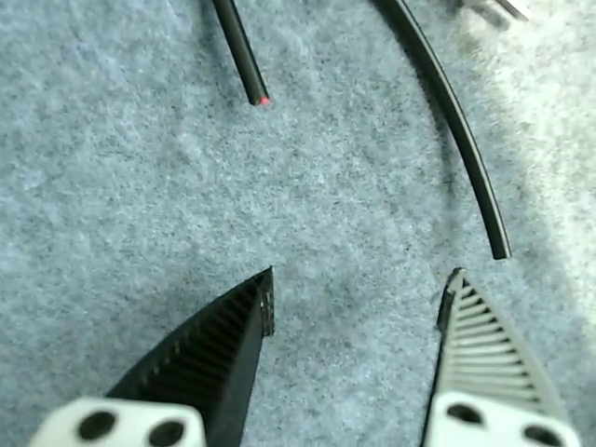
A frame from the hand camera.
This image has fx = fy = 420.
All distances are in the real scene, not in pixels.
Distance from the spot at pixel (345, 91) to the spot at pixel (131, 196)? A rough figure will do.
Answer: Just about 7 centimetres.
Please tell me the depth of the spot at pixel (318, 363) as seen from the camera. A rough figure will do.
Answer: I'd say 16 centimetres.
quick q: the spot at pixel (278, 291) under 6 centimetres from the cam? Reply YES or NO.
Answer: NO
